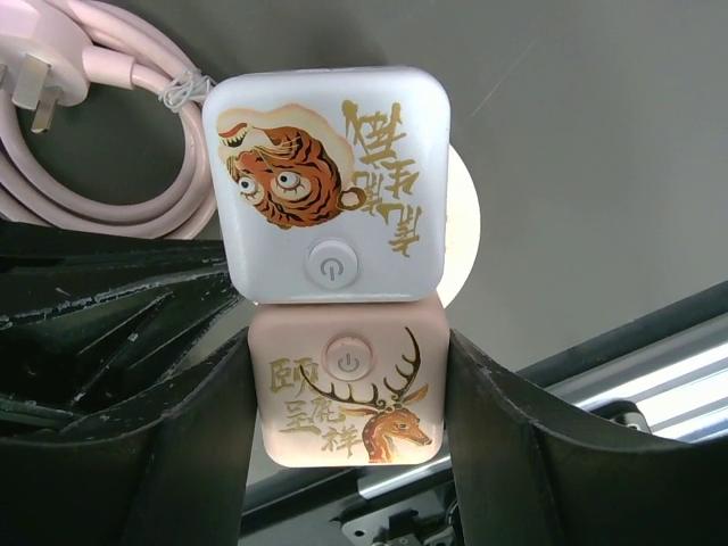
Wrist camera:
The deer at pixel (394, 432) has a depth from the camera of 0.13 meters.
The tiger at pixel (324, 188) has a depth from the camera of 0.11 meters.
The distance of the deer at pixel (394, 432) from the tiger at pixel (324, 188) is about 0.07 meters.
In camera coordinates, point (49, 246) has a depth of 0.13 meters.
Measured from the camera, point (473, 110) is 0.18 meters away.
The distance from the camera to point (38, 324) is 0.13 meters.
